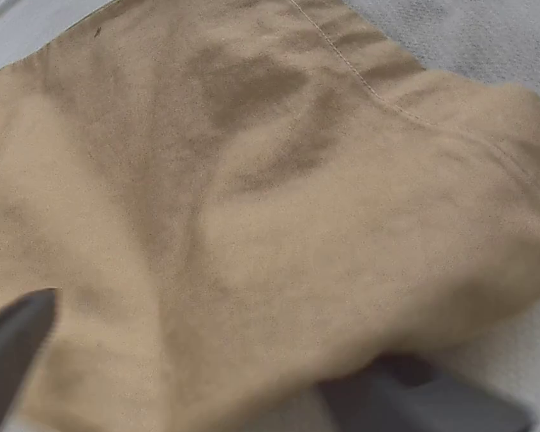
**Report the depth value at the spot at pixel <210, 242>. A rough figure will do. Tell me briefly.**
The camera sees the spot at pixel <210, 242> at a depth of 108 mm.

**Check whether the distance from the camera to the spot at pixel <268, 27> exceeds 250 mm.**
No.

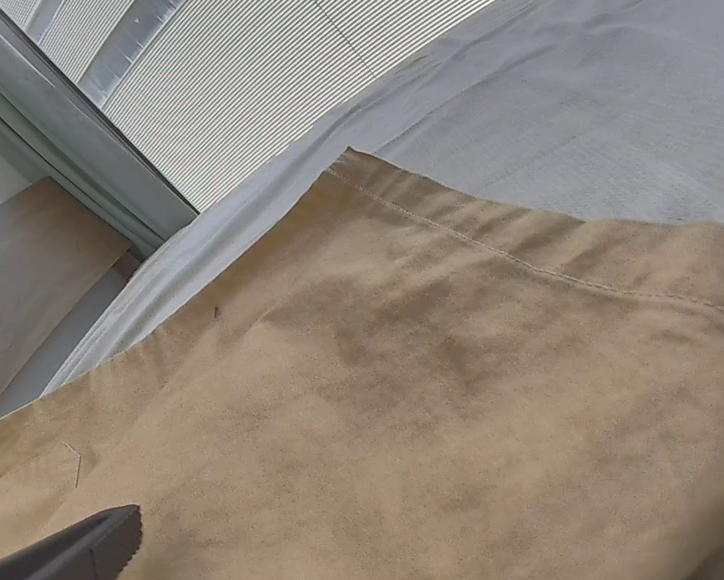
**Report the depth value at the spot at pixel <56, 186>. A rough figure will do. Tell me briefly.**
The camera sees the spot at pixel <56, 186> at a depth of 994 mm.

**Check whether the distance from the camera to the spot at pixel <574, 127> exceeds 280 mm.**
No.

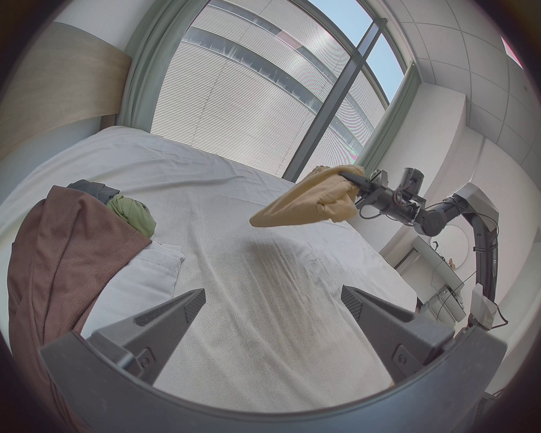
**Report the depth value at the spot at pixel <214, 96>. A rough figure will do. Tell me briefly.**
The camera sees the spot at pixel <214, 96> at a depth of 851 mm.

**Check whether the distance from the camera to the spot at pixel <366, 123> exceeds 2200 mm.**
No.

